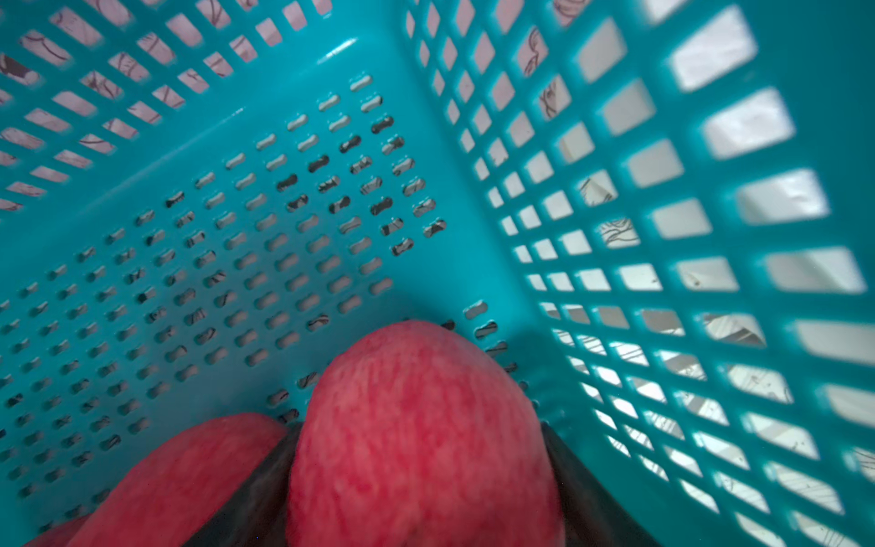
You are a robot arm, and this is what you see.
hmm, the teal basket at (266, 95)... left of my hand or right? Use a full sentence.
The lateral correction needed for the teal basket at (266, 95) is to the left.
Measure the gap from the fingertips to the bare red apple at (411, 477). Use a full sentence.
The distance separating the bare red apple at (411, 477) from the fingertips is 3.8 cm.
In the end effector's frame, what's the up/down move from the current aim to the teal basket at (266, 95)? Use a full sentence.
The vertical component of the teal basket at (266, 95)'s offset from the gripper axis, in the wrist image, is 9.0 cm up.
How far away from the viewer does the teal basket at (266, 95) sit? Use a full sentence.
The teal basket at (266, 95) sits 12.5 cm from the camera.
